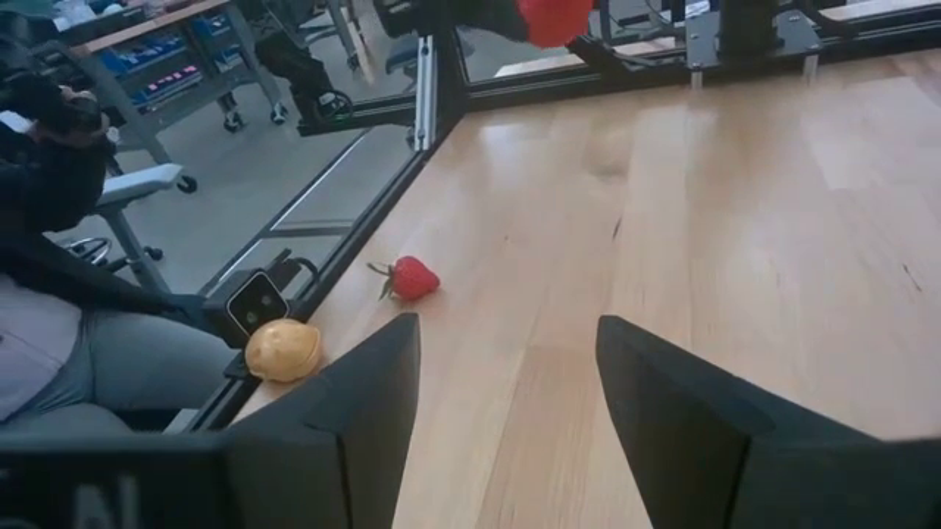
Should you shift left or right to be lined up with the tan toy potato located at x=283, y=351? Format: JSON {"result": "left"}
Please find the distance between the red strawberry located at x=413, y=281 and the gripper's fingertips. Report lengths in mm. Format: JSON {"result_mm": 257}
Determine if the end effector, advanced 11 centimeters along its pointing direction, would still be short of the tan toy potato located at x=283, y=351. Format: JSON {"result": true}
